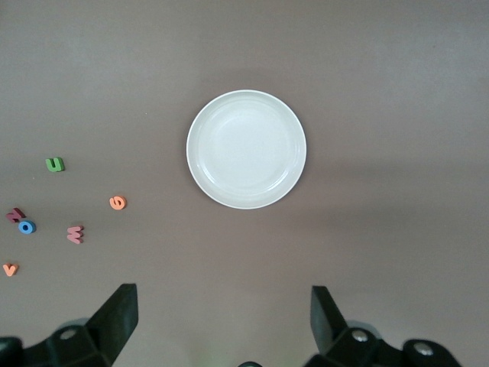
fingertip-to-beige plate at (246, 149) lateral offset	1.4cm to the right
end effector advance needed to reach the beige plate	35.7cm
